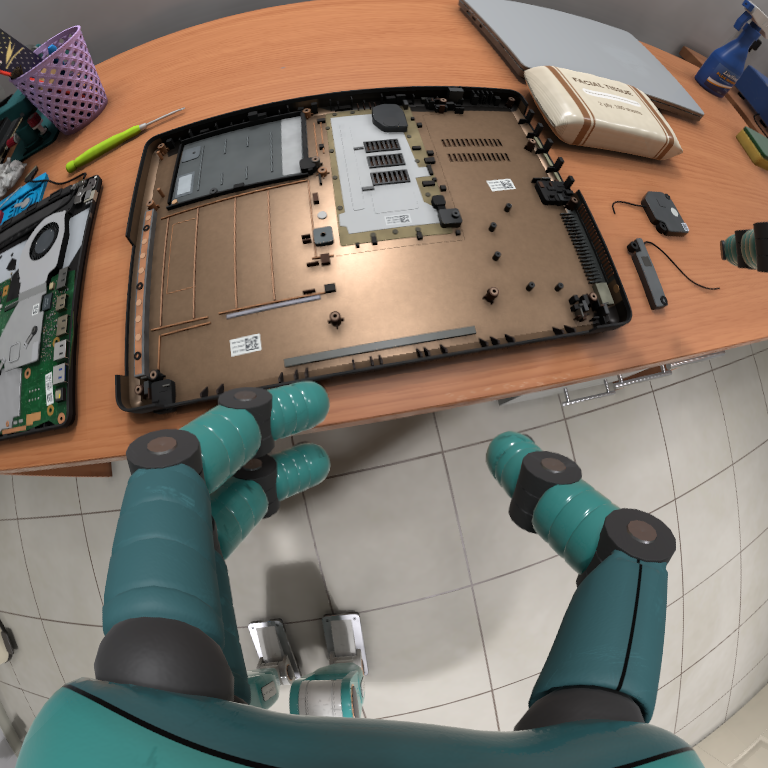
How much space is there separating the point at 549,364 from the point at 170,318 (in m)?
0.25

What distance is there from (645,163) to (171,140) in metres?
0.46

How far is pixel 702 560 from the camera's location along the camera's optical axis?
90.7cm

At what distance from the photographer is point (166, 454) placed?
70mm

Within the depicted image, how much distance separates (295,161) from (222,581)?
0.931 ft

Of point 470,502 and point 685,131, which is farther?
point 470,502

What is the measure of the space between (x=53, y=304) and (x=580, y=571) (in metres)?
0.35

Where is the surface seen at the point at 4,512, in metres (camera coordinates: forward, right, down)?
(0.831, -1.390, 0.471)

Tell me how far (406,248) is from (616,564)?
223 mm

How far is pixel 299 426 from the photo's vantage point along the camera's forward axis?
4.45 inches

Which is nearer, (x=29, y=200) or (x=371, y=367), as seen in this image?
(x=371, y=367)

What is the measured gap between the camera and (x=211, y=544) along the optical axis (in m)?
0.06

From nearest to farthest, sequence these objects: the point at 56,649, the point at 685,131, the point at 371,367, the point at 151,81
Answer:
the point at 371,367
the point at 151,81
the point at 685,131
the point at 56,649

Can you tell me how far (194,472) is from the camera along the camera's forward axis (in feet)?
0.23

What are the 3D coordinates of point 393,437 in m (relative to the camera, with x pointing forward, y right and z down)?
(0.963, 0.024, 0.137)

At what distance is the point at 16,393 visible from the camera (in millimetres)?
197

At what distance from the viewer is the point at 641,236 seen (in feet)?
0.86

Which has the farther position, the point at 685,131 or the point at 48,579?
the point at 48,579

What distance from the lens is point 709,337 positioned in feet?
0.81

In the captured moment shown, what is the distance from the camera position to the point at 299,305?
9.05 inches

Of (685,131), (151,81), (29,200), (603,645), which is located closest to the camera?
(603,645)

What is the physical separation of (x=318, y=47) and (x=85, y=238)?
1.037 feet

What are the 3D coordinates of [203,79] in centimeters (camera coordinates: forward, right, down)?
(28.6, -19.7, -33.2)
